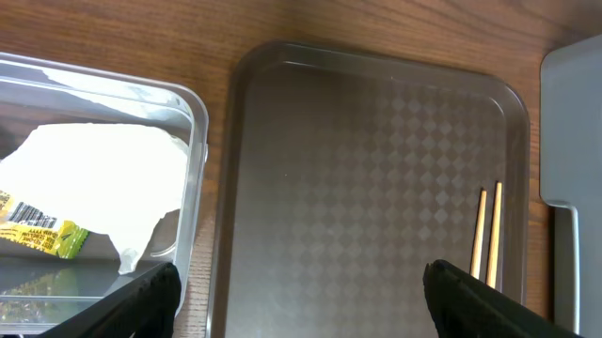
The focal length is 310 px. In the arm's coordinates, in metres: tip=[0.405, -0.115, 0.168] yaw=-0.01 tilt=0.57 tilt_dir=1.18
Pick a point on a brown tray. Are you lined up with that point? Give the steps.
Brown tray: at (374, 137)
Where the gripper would land: (256, 222)
Offset right in the picture: about 0.109 m
Offset up in the picture: about 0.077 m
Picture right, in the arm's axes = (cos(yaw), sin(yaw)) = (cos(-0.01), sin(-0.01)) = (1.000, -0.010)
Picture up, in the arm's axes = (-sin(yaw), cos(yaw)) = (0.010, 1.000)
Move = offset right * picture right + offset up * picture up = 0.109 * (1.000, -0.010) + 0.077 * (0.010, 1.000) = (0.110, 0.076) m
Goal = tip + move = (0.405, -0.115) + (0.110, 0.076) = (0.515, -0.039) m
Length of the move = sqrt(0.110^2 + 0.076^2) = 0.134 m
Lined up (within 0.02 m)? 0.134 >= 0.02, so no
